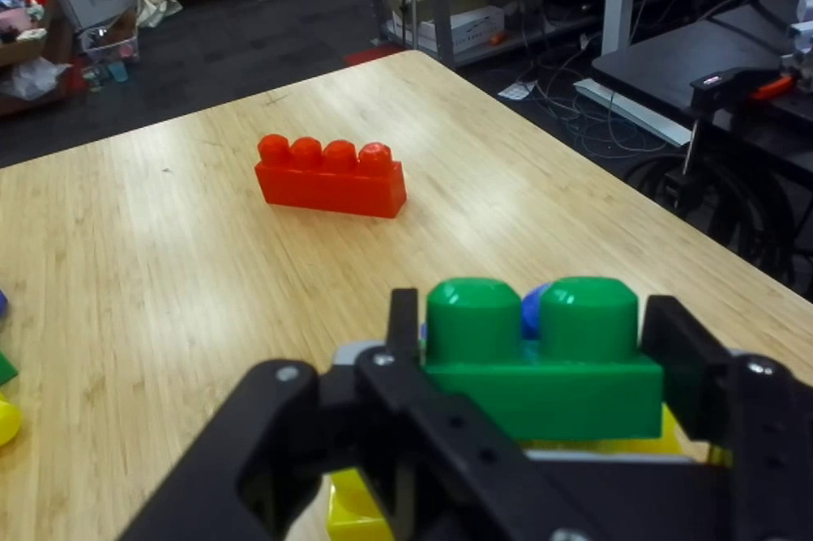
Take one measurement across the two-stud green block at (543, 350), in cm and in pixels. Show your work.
True size ~ 3.8 cm
Endpoints: (543, 293), (543, 439)
Apparent size = 439 - 293 = 146 px
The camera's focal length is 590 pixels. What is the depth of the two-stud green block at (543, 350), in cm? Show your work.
Distance from the camera = focal length * true size / apparent size = 590 * 3.8 / 146 = 15.4 cm
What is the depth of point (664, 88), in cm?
58.1
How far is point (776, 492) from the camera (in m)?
0.08
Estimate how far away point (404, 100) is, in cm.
68.4
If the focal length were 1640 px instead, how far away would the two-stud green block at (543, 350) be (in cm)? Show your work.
Distance from the camera = focal length * true size / apparent size = 1640 * 3.8 / 146 = 42.7 cm
